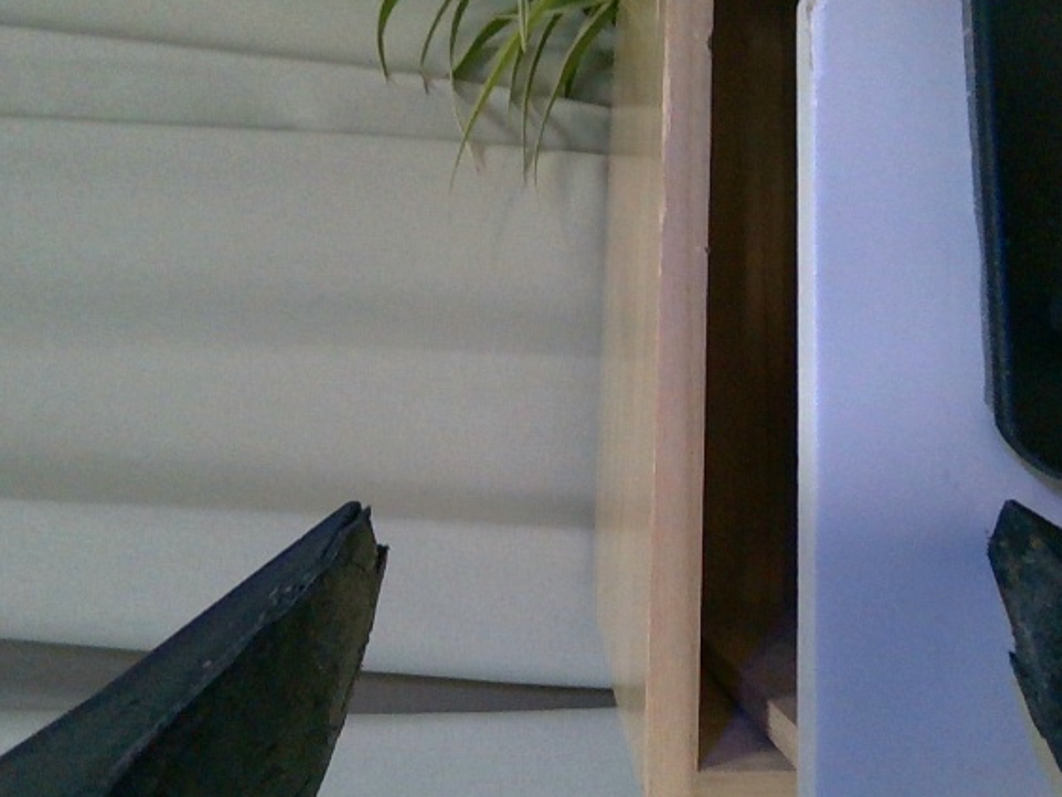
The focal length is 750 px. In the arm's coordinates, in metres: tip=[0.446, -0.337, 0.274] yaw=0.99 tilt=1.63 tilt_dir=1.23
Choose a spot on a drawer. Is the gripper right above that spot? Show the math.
Drawer: at (885, 406)
Where the gripper would land: (853, 526)
Gap right in the picture ≈ 0.013 m
Gap up in the picture ≈ -0.011 m, ignoring height (the point only appears above the landing spot because of the viewpoint)
Picture right, in the arm's axes = (cos(yaw), sin(yaw)) = (cos(0.99), sin(0.99)) = (0.549, 0.836)
Picture up, in the arm's axes = (-sin(yaw), cos(yaw)) = (-0.836, 0.549)
Move = gap right × picture right + gap up × picture up = 0.013 × (0.549, 0.836) + (-0.011) × (-0.836, 0.549) = (0.016, 0.005) m
New position = tip + move = (0.446, -0.337) + (0.016, 0.005) = (0.462, -0.332) m
Distance to move = √(0.016² + 0.005²) = 0.017 m
Lined up (within 0.02 m)? 0.017 < 0.02, so yes
